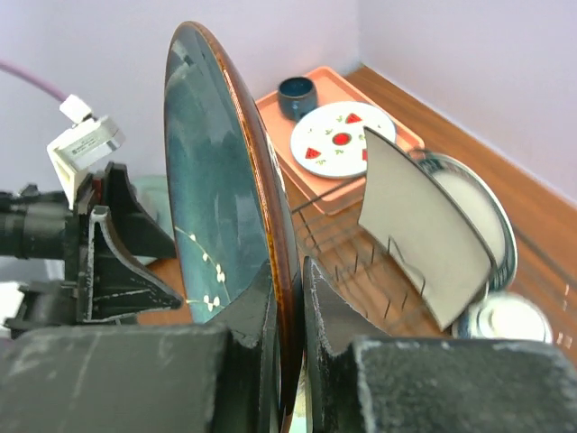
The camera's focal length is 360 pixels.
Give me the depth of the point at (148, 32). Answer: The point at (148, 32) appears at a camera distance of 59.6 centimeters.
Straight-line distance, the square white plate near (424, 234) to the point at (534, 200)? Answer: Going straight from the square white plate near (424, 234) to the point at (534, 200) covers 28.6 centimeters.
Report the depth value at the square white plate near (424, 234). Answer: The z-distance from the camera to the square white plate near (424, 234) is 44.3 centimeters.
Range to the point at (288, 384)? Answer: The z-distance from the camera to the point at (288, 384) is 9.7 centimeters.
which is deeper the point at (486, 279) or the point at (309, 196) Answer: Of the point at (486, 279) and the point at (309, 196), the one sitting further away is the point at (309, 196).
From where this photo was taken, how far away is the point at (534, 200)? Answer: From the lens, the point at (534, 200) is about 58.9 centimeters away.
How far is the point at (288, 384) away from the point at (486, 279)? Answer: The 3D distance between the point at (288, 384) and the point at (486, 279) comes to 32.8 centimeters.
